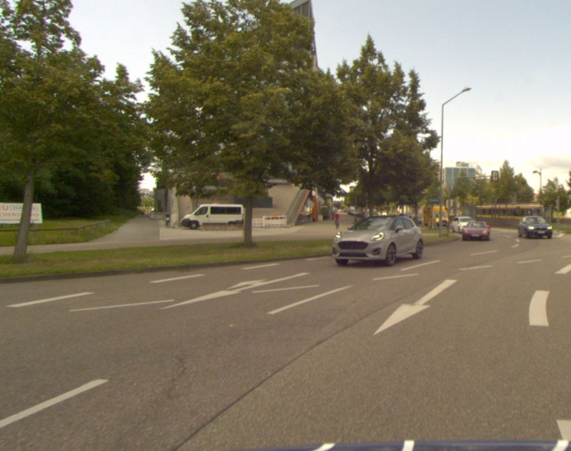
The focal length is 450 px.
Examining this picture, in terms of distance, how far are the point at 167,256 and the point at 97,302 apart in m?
9.67

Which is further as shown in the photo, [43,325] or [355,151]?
[355,151]

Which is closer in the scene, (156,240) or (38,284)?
(38,284)

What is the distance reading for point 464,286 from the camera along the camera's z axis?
9690 millimetres

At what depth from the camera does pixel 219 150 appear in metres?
20.0

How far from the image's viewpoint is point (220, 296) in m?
10.1

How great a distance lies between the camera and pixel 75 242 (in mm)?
25070

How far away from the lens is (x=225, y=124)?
878 inches

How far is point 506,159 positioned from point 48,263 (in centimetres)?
5034

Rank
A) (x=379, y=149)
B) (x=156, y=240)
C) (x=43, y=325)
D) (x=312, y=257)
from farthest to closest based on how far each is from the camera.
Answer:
(x=156, y=240)
(x=379, y=149)
(x=312, y=257)
(x=43, y=325)

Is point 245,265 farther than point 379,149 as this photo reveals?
No

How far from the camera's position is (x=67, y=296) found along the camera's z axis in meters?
10.9

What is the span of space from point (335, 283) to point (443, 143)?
23.0m

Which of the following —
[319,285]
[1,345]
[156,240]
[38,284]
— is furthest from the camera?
[156,240]

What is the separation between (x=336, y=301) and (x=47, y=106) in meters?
10.4

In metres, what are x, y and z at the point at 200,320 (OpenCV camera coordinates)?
(-1.19, 1.50, 7.85)

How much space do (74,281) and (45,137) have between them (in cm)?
479

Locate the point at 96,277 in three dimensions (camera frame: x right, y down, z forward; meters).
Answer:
(-4.43, 1.30, 13.22)

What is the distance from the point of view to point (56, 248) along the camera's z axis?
75.9 ft

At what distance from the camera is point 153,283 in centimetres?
1239

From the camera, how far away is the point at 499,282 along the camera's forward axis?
9.85 m

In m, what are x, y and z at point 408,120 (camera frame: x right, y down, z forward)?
(7.97, -6.71, 27.95)

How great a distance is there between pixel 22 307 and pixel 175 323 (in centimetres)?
368
